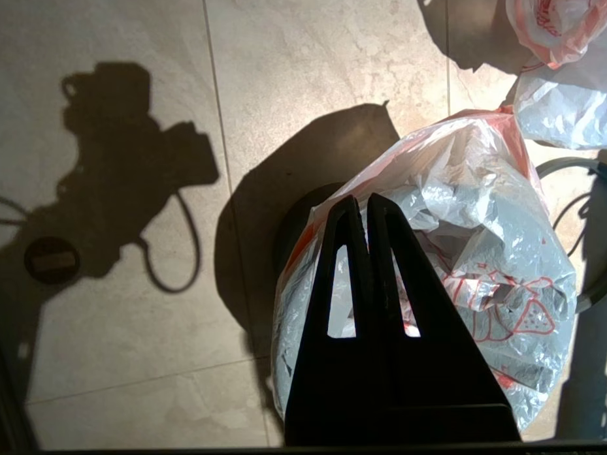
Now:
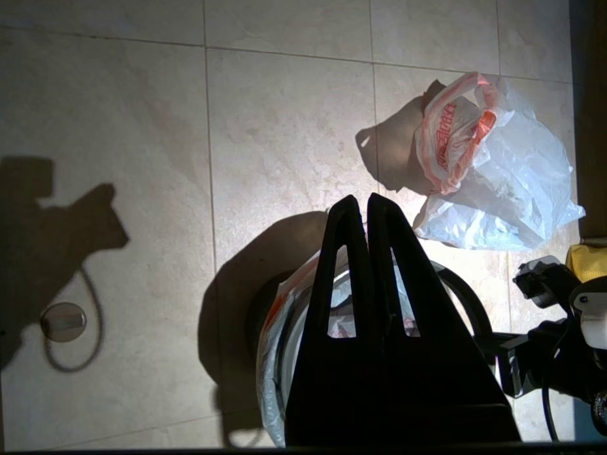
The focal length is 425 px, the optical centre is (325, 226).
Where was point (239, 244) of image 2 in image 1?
[259, 154]
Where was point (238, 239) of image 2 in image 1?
[257, 147]
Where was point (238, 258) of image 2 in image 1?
[259, 173]
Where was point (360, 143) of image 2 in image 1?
[423, 0]
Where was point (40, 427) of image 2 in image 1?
[48, 376]
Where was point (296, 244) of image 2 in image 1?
[335, 151]
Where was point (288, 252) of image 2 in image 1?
[325, 163]
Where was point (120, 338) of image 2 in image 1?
[123, 277]
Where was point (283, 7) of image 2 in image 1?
out of view
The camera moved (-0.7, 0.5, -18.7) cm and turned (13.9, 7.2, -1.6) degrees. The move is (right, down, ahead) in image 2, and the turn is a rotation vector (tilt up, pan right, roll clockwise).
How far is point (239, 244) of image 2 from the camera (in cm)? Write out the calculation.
In image 1: (259, 154)
Lens distortion: small
Corrected for the turn = (259, 154) rotated by (-13.9, -7.2, 1.6) degrees = (204, 255)
Shift in x = 204 - 239 = -35 px
Pixels from centre = 204 - 325 = -121 px
Depth = (focal length · move right - pixels from centre · move ahead) / shift = (425 · (-0.7) - (-121) · (-18.7)) / (-35) = (-297.5 - 2262.7) / (-35) = -2560.2 / (-35) = 73.1 cm
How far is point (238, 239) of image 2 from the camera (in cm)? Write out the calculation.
In image 1: (257, 147)
Lens distortion: small
Corrected for the turn = (257, 147) rotated by (-13.9, -7.2, 1.6) degrees = (203, 248)
Shift in x = 203 - 238 = -35 px
Pixels from centre = 203 - 325 = -122 px
Depth = (focal length · move right - pixels from centre · move ahead) / shift = (425 · (-0.7) - (-122) · (-18.7)) / (-35) = (-297.5 - 2281.4) / (-35) = -2578.9 / (-35) = 73.7 cm
